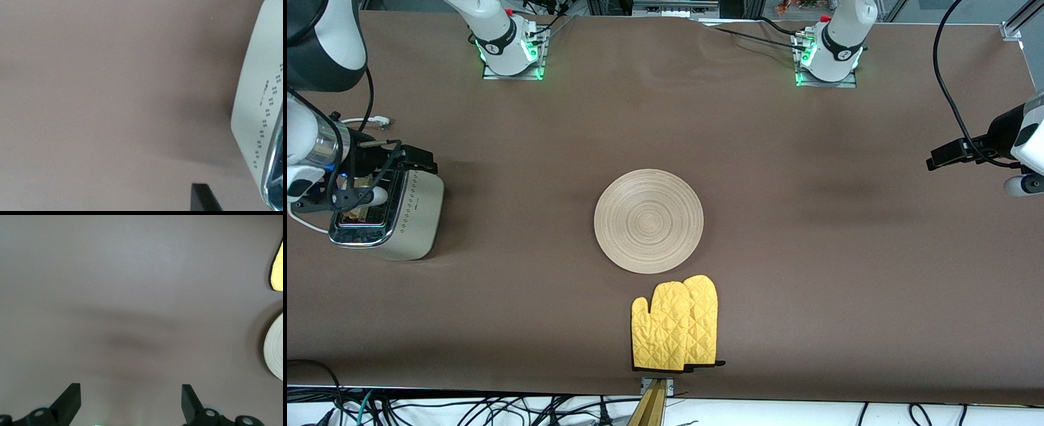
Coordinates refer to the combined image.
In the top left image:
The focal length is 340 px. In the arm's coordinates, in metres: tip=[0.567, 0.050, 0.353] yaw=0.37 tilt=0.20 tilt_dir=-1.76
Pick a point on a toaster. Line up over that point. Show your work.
Toaster: at (280, 92)
Spot straight below the gripper: (132, 41)
Offset right in the image ≈ 0.160 m
Offset up in the image ≈ -0.019 m
Image right, in the arm's axes = (cos(yaw), sin(yaw)) = (cos(0.37), sin(0.37)) = (0.932, 0.362)
Image up, in the arm's axes = (-sin(yaw), cos(yaw)) = (-0.362, 0.932)
Move = offset right · image right + offset up · image up = 0.160 · (0.932, 0.362) + (-0.019) · (-0.362, 0.932) = (0.156, 0.040) m
Goal = tip + move = (0.567, 0.050) + (0.156, 0.040) = (0.723, 0.090) m
Length of the move = √(0.156² + 0.040²) = 0.161 m
Lined up before the move (within 0.02 m)? 0.161 ≥ 0.02, so no
